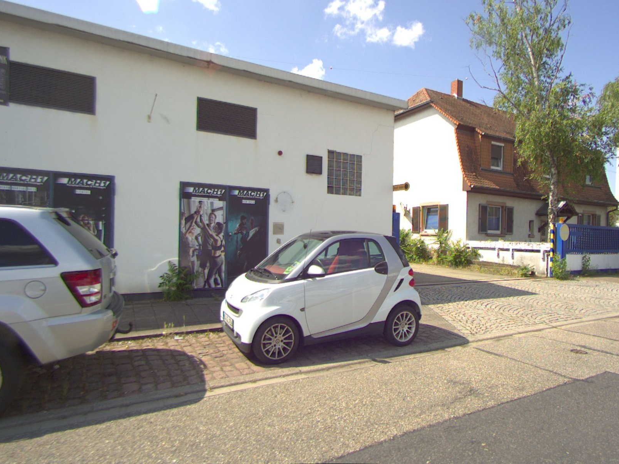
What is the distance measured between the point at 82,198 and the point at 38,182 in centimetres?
66

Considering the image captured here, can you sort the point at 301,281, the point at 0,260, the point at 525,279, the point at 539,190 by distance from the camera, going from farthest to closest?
1. the point at 539,190
2. the point at 525,279
3. the point at 301,281
4. the point at 0,260

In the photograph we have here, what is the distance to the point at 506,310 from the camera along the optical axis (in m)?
7.39

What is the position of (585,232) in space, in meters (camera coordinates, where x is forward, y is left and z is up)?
(14.49, -11.04, -0.02)

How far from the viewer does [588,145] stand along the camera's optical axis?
14059mm

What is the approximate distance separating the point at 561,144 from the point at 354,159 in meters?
9.90

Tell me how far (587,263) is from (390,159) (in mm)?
10342

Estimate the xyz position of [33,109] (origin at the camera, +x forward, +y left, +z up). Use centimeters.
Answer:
(661, 452, 193)

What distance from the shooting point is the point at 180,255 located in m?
7.65

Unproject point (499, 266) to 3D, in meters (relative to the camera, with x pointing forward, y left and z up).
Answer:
(15.11, -7.80, -1.35)

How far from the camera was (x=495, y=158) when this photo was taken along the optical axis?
18875mm

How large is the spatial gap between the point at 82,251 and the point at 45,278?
34 cm

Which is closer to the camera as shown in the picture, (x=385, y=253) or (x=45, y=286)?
(x=45, y=286)

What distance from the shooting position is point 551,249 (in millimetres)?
13602

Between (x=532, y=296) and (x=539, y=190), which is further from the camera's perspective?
(x=539, y=190)

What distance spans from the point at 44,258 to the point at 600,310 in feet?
31.0

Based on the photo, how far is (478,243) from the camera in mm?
16719

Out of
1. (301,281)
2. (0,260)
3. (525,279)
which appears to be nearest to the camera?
(0,260)

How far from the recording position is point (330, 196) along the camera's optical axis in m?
9.12

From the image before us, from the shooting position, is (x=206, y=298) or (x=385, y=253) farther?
(x=206, y=298)

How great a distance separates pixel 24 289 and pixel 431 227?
18455 millimetres

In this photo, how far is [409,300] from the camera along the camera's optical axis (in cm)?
569

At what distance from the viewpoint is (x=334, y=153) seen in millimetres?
9326
